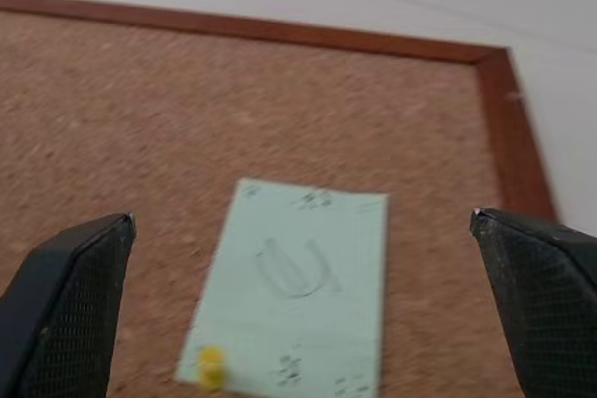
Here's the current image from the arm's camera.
Let me know whether the small pale green paper note at (292, 299) exceeds 3.8 inches in width. True or false?
False.
